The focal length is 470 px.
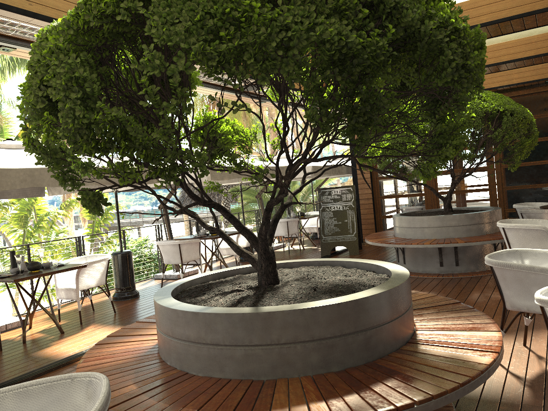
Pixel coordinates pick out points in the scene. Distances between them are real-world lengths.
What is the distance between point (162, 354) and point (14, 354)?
307cm

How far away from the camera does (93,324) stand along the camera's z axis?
581cm

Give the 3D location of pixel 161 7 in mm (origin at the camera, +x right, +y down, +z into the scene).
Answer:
(-421, -708, 1774)

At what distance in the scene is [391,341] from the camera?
8.18ft

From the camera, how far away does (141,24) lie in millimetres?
1981

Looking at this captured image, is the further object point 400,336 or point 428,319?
point 428,319

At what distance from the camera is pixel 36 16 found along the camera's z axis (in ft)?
12.3

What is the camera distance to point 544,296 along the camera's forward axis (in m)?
2.32

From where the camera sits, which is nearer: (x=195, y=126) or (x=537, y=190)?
(x=195, y=126)

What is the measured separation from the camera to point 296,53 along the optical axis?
64.1 inches

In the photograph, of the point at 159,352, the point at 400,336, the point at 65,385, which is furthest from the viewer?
the point at 159,352

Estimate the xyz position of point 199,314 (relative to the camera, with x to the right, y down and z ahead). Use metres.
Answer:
(-0.37, 0.60, 2.40)

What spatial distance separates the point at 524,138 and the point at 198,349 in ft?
21.4

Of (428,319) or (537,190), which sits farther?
(537,190)

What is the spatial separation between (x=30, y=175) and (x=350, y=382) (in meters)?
3.73

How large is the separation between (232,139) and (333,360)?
7.23 ft

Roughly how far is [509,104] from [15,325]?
7036 millimetres

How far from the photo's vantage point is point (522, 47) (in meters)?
6.84

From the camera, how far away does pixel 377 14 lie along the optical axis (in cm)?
198

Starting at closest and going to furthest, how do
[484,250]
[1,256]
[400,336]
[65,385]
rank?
1. [65,385]
2. [400,336]
3. [484,250]
4. [1,256]

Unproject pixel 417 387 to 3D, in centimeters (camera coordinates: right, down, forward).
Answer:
(62, 82, 204)

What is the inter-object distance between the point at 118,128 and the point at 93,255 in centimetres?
520

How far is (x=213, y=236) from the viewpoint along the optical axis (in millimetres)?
8000
